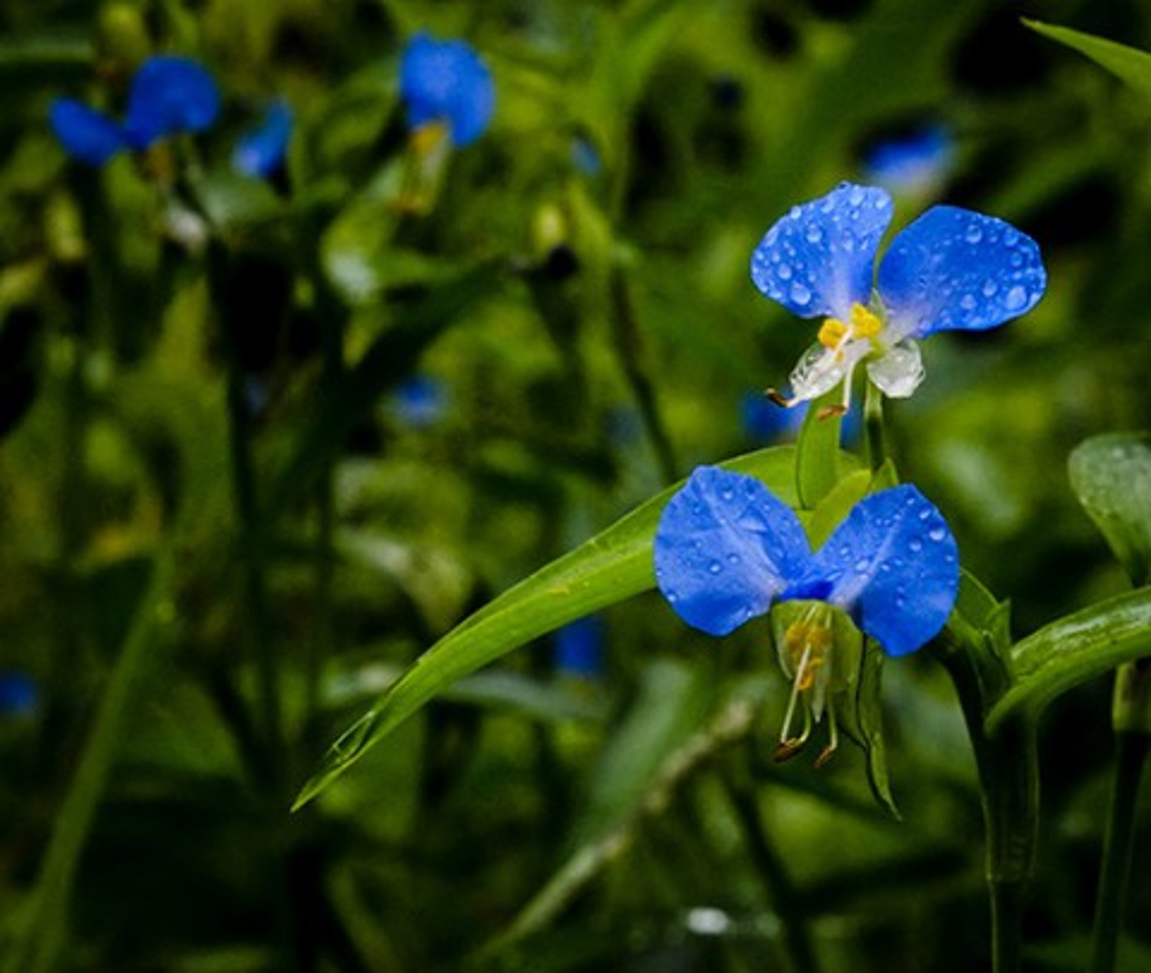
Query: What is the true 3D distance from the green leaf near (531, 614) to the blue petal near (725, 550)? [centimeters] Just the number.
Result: 1.8
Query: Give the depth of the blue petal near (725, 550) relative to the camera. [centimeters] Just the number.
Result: 20.3
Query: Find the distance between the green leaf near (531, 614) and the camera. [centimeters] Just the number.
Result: 21.2
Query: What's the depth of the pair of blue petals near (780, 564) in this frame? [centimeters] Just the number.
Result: 20.3
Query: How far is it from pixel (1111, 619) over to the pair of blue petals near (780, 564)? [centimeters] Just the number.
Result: 2.8
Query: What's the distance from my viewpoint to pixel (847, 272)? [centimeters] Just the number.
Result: 21.2
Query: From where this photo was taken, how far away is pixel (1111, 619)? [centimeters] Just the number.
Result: 21.3
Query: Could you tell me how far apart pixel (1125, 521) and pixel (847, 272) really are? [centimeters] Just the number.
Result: 3.8
